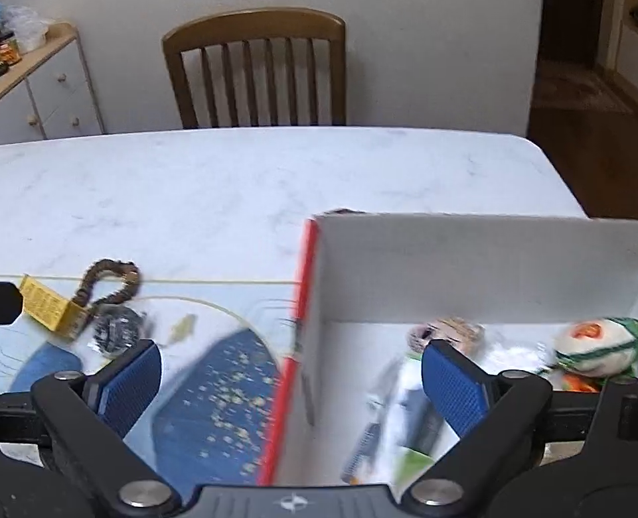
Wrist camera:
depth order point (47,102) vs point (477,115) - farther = point (477,115)
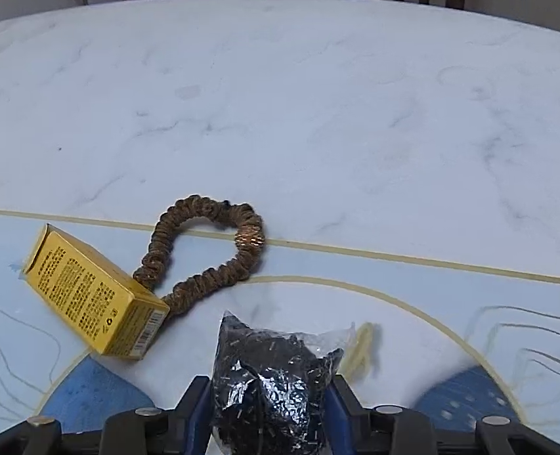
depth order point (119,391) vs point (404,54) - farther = point (404,54)
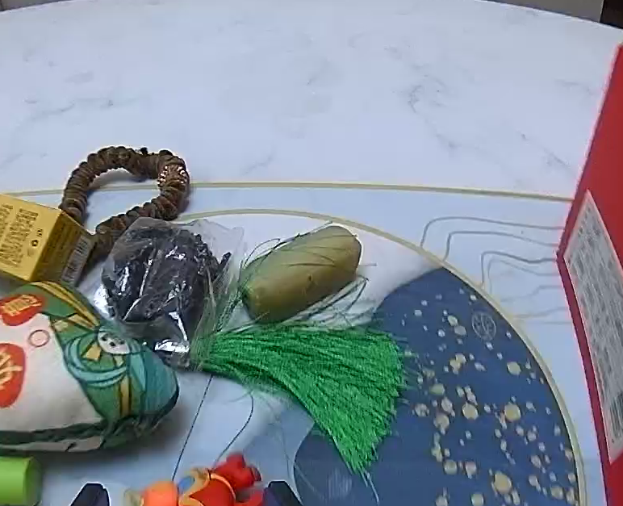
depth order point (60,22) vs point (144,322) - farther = point (60,22)
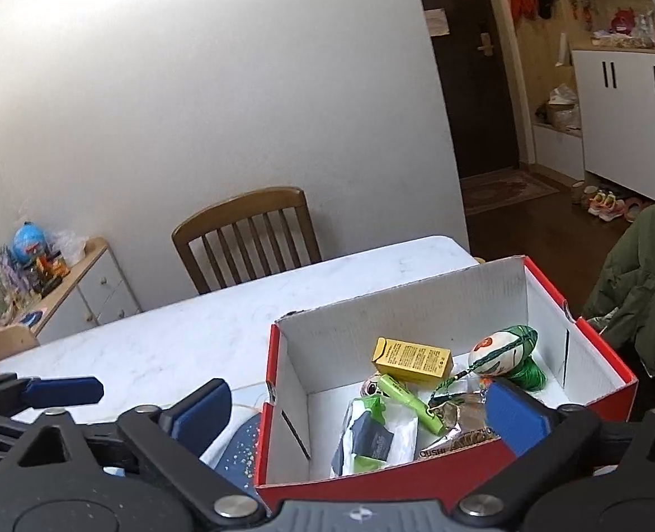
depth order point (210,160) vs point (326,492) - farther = point (210,160)
